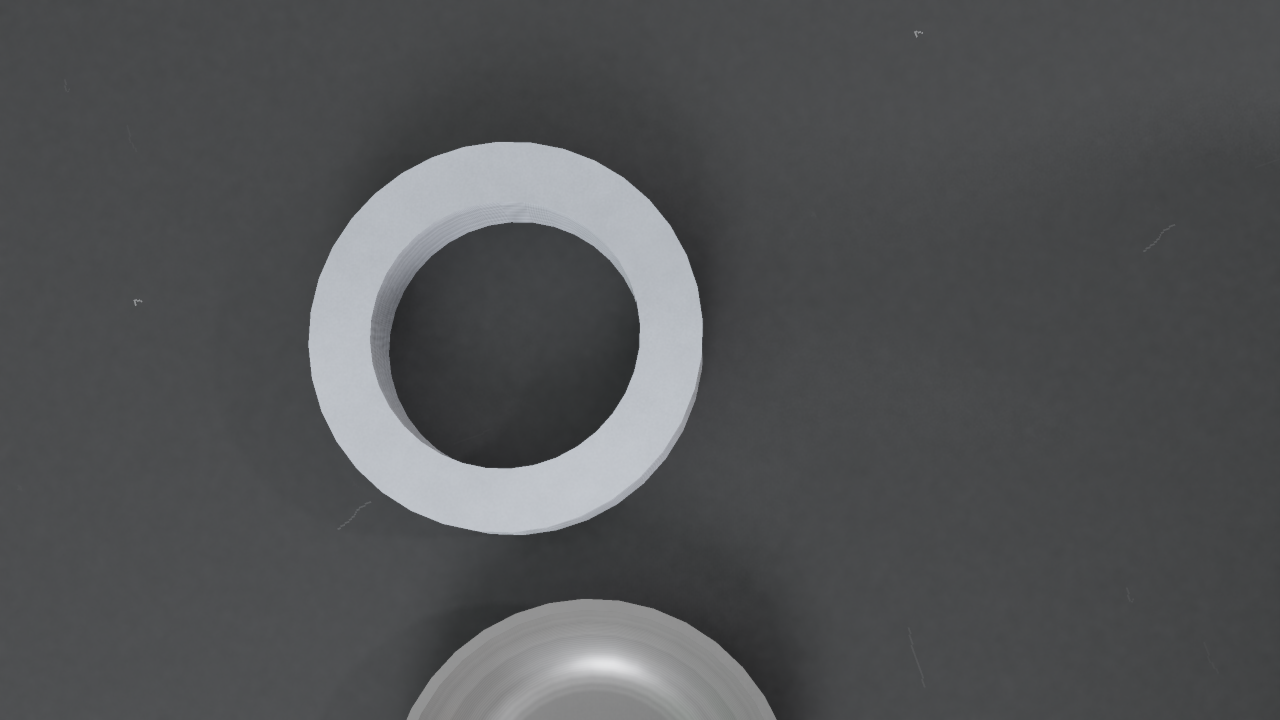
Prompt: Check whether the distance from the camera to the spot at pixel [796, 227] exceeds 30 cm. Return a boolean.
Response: True

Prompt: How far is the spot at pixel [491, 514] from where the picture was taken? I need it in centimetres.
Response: 38.9

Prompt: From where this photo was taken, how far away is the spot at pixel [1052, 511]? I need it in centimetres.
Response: 40.6

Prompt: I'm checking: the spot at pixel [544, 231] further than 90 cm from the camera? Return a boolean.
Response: False

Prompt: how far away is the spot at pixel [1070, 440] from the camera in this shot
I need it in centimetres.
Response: 40.8

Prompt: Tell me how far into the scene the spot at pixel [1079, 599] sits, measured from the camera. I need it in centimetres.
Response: 40.2

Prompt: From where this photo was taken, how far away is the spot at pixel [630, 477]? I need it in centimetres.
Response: 38.9

